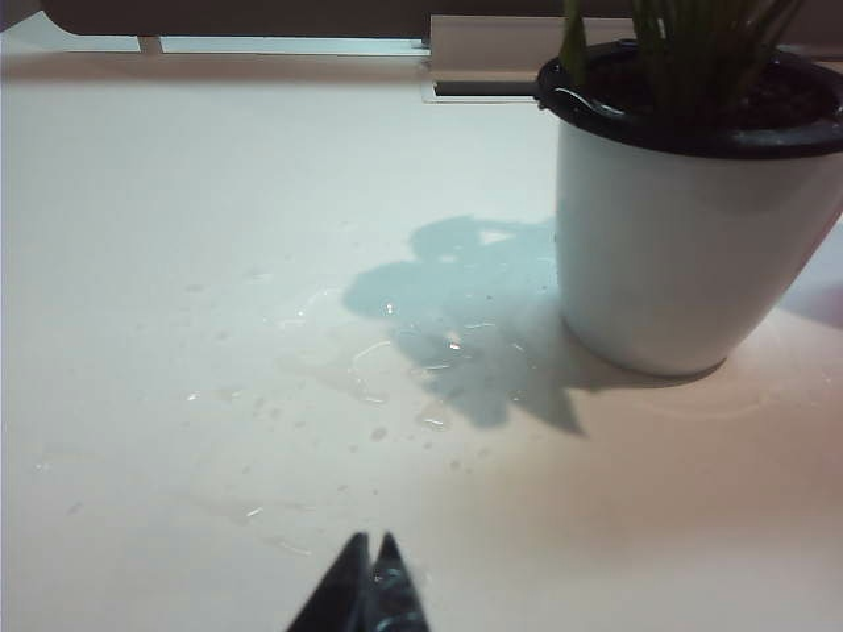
In this image, how far are the gripper's fingertips from the white pot located at (x=680, y=249)? Round it. Answer: 7 inches
What's the forward offset of the potted plant located at (x=701, y=183) from the fingertips along the tool axis? Round it. Answer: 6 inches
Find the gripper displacement, left-right and up-down in the camera view, that aligns it with the potted plant located at (x=701, y=183). Round it. Answer: Right 4 inches and up 1 inch
